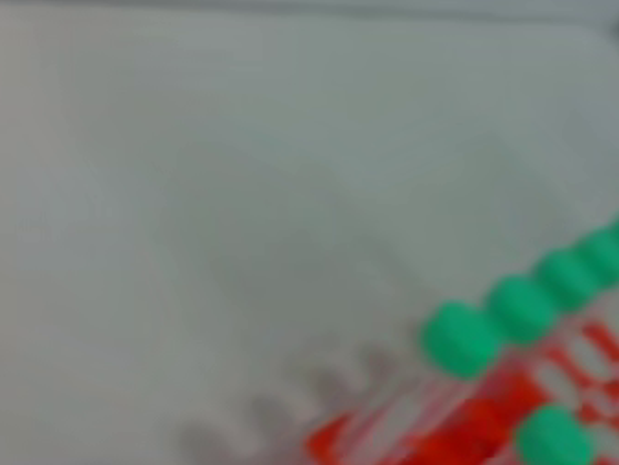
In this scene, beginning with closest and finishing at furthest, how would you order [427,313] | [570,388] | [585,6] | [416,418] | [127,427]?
[416,418], [127,427], [570,388], [427,313], [585,6]

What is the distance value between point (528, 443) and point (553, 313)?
5.7cm

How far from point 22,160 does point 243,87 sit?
15.7 centimetres

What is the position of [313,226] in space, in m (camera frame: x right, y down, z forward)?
(0.002, -0.003, 0.519)

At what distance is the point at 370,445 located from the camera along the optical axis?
0.33 meters

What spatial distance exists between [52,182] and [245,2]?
0.23m

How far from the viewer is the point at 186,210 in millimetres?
475

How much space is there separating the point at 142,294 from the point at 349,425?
124 mm

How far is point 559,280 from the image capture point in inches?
14.10

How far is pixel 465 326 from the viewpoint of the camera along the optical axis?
0.998ft

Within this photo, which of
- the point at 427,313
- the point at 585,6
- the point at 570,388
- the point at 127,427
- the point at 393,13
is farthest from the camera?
the point at 585,6

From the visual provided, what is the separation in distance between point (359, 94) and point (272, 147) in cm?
10.5

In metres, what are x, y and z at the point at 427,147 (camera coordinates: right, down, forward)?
(0.067, -0.048, 0.637)

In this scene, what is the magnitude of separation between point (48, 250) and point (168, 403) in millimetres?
73

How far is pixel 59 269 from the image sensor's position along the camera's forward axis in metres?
0.41

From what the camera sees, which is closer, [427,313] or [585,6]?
[427,313]

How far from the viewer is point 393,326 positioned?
1.649ft

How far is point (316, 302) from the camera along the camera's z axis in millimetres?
483

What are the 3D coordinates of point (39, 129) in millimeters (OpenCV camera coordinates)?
(-109, -41, 459)

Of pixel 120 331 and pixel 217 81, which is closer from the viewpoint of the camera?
pixel 120 331

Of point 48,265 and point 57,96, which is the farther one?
point 57,96

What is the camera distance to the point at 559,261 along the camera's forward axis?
36.3 cm

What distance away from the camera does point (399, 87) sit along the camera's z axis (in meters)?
0.67
